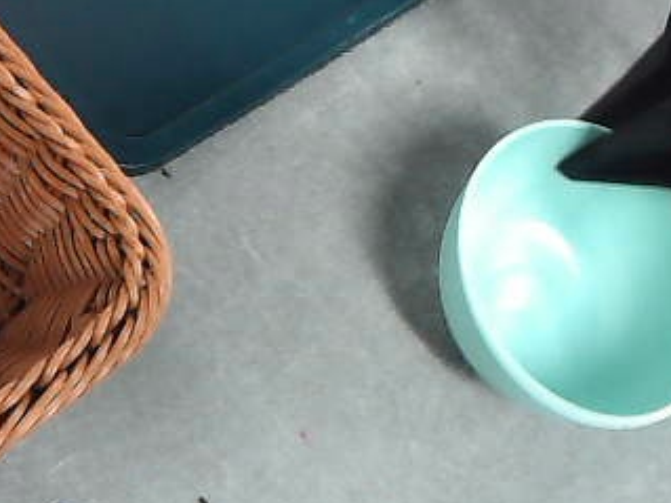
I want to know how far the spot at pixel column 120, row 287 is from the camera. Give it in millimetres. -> 286mm.
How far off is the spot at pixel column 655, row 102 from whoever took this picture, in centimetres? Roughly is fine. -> 37cm.
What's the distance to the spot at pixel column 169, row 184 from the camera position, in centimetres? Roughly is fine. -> 37cm.
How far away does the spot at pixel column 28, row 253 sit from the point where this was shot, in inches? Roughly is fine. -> 13in.
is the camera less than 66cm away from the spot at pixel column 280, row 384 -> Yes.
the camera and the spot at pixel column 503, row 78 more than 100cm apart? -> No.
